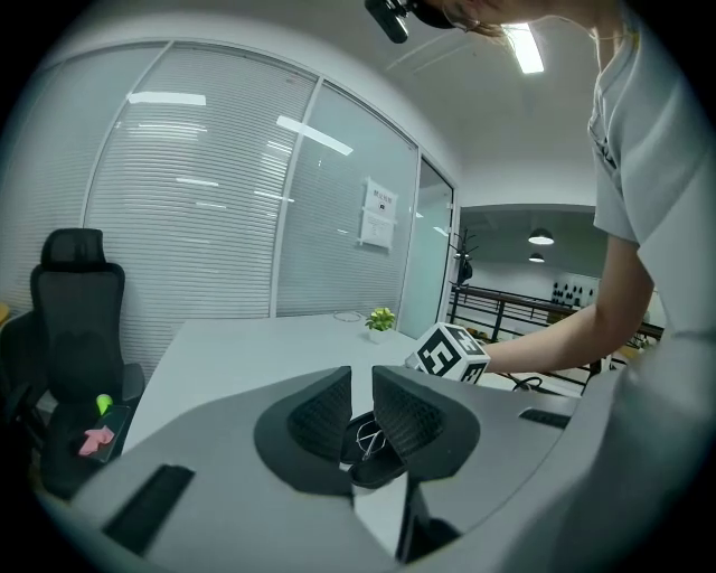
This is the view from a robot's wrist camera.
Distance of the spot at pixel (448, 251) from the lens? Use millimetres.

Its depth is about 2045 mm.

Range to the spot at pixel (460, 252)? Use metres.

Roughly 1.900 m from the viewpoint.

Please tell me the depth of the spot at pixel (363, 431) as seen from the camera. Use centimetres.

I'd estimate 26.4 cm.

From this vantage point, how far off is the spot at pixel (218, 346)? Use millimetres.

The depth is 473 mm.

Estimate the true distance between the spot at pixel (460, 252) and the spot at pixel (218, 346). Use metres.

Approximately 2.346 m.

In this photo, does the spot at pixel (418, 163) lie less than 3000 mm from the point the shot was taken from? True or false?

true

